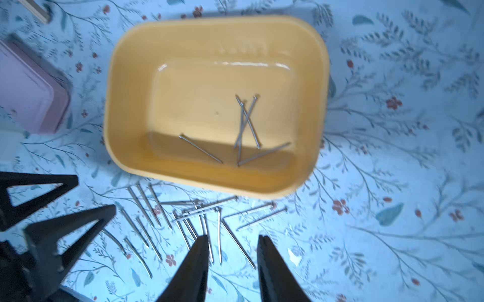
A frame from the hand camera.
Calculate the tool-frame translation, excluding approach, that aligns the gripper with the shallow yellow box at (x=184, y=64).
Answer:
3.1 inches left, 3.1 inches up
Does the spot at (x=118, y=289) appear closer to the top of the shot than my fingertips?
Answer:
no
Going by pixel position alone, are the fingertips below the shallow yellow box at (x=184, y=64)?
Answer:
yes
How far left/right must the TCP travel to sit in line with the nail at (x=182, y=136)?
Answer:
3.2 inches left
